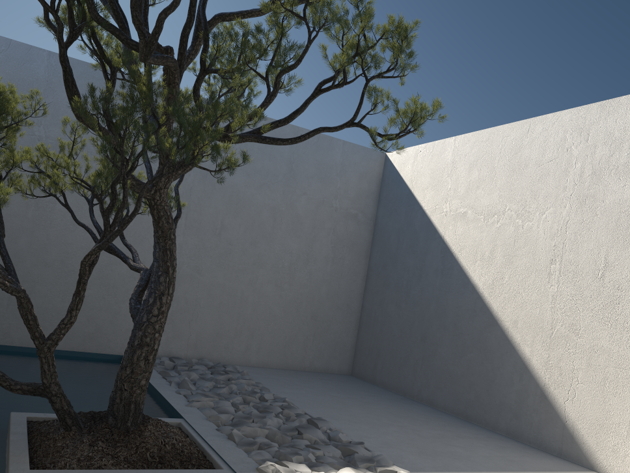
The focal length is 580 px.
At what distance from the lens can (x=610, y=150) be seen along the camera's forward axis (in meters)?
4.43

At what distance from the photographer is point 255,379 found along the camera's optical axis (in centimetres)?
552

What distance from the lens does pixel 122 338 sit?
5693 mm

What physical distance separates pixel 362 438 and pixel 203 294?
2.79m

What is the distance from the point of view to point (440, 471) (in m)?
3.36

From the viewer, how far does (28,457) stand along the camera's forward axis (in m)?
2.64

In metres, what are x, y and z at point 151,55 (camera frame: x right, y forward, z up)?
(-0.63, 2.27, 0.70)

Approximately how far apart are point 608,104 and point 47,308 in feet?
16.9

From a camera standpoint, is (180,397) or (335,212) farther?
(335,212)

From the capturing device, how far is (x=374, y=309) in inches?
266

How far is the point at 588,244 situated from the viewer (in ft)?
14.5

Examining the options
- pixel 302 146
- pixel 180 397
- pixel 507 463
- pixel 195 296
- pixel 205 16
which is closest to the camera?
pixel 205 16

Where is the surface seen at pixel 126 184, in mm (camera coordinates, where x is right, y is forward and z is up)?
(-808, 2479, 224)

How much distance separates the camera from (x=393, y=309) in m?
6.43

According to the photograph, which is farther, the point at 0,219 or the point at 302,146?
the point at 302,146

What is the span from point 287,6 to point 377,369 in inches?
192

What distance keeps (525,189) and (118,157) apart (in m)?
3.60

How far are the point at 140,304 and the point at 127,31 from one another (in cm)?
138

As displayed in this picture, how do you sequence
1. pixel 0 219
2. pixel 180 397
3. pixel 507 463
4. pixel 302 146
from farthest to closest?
pixel 302 146, pixel 180 397, pixel 507 463, pixel 0 219

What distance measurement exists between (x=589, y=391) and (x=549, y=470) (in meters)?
0.71

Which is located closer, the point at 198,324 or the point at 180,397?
the point at 180,397

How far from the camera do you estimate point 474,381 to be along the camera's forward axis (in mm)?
5156

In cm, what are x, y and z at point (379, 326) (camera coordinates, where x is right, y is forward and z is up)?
(75, 659, -104)
